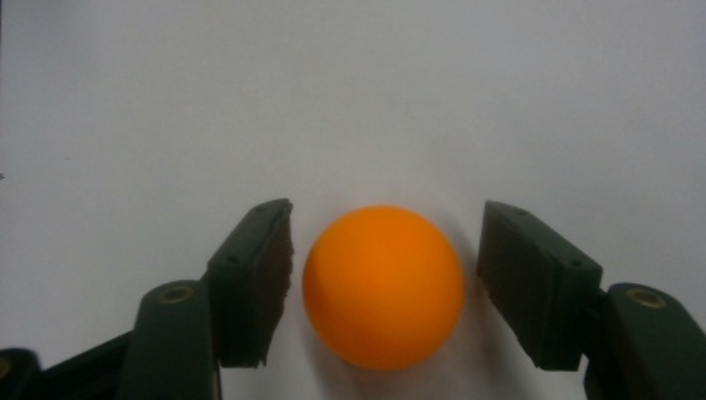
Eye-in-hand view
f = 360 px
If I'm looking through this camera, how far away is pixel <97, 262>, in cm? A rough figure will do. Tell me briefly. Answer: About 13 cm.
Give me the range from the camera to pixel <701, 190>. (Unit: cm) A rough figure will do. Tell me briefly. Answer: Depth: 12 cm.
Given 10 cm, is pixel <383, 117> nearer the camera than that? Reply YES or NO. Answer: NO
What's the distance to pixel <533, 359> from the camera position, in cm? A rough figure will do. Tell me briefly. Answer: Roughly 7 cm.
